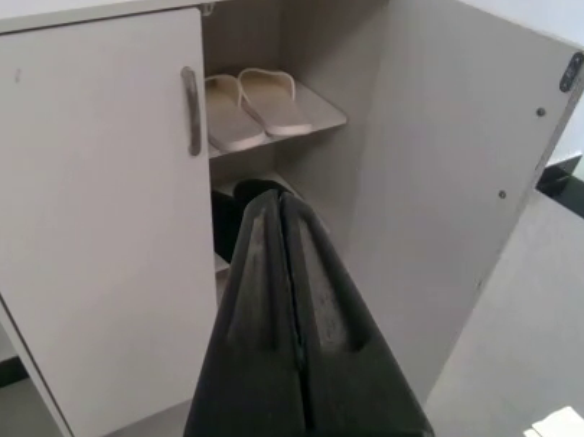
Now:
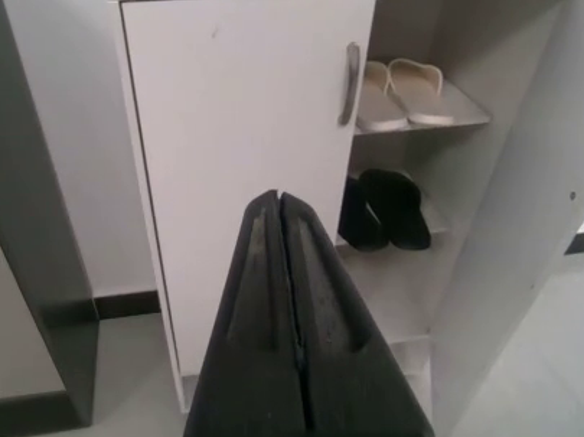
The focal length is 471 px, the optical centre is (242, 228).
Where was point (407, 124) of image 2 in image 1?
[266, 138]
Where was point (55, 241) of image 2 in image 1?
out of view
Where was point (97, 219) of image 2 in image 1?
out of view
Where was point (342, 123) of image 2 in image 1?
[193, 152]
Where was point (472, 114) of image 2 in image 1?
[329, 117]
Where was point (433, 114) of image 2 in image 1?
[290, 124]
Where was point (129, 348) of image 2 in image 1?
[16, 421]
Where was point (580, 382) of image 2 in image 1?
[469, 344]
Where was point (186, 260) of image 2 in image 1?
[51, 328]
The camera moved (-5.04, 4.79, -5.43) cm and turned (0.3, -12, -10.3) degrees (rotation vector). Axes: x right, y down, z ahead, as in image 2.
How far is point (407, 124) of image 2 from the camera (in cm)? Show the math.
Match in image 1: (266, 138)
Lens distortion: small
Corrected for the turn = (266, 138) rotated by (-0.3, 12, 10.3) degrees = (383, 152)
Parallax in y = 152 - 124 = 28 px
Pixels from centre = 152 - 228 = -76 px
Depth = (focal length * move down - pixels from centre * move ahead) / parallax = (471 * 4.79 - (-76) * (-5.43)) / 28 = (2256.09 - 412.68) / 28 = 1843.41 / 28 = 65.8 cm
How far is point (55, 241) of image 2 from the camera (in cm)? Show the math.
Match in image 1: out of view, so can't triangulate
Depth by eye: about 82.4 cm
